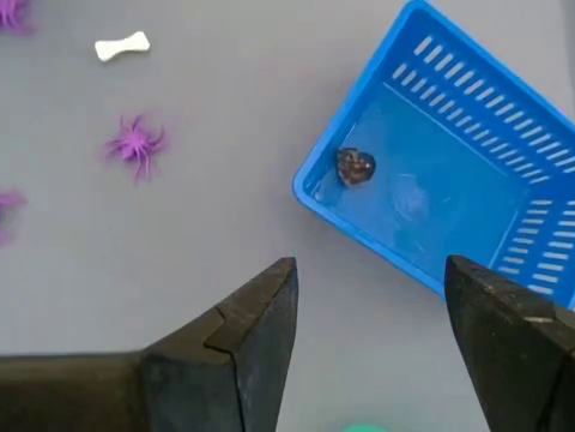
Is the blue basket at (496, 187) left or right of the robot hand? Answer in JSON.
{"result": "right"}
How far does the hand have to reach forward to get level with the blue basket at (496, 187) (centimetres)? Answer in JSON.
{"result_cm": 14.5}
